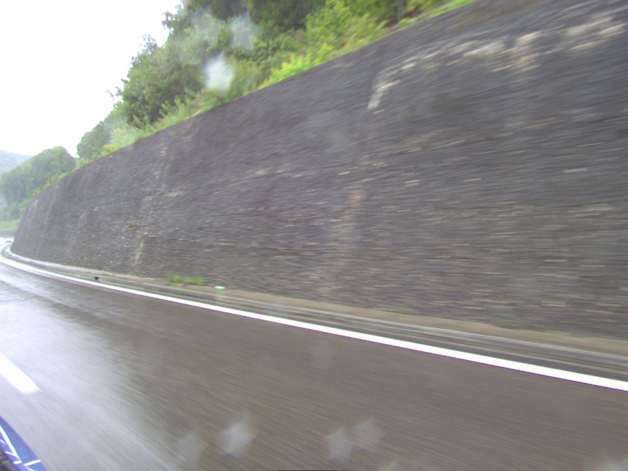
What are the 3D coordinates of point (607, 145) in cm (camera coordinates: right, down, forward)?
(435, -131, 586)

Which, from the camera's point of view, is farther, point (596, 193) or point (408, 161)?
point (408, 161)

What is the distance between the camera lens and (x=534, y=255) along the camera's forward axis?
237 inches

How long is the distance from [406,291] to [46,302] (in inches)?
335

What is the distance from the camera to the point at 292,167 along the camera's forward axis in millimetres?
10248

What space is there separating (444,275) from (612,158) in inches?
115

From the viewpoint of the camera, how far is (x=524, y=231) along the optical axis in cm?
624

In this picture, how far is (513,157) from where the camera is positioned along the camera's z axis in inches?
259

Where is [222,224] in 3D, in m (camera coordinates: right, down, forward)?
(-2.73, -0.32, 11.69)

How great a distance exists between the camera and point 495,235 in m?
6.48

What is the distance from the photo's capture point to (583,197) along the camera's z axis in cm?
581

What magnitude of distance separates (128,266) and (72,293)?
457 centimetres

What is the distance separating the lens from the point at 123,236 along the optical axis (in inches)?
656

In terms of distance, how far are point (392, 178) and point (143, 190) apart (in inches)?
487

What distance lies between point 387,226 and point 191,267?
22.9ft

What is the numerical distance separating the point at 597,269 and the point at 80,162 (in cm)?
3116

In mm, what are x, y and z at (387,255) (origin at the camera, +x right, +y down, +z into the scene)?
(1445, 376, 7679)

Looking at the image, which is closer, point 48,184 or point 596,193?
point 596,193

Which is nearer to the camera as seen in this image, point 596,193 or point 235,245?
point 596,193

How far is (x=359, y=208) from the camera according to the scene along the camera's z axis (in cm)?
841

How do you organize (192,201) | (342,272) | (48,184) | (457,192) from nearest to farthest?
(457,192), (342,272), (192,201), (48,184)

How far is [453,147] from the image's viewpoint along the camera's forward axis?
7324mm

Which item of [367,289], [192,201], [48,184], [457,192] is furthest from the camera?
[48,184]
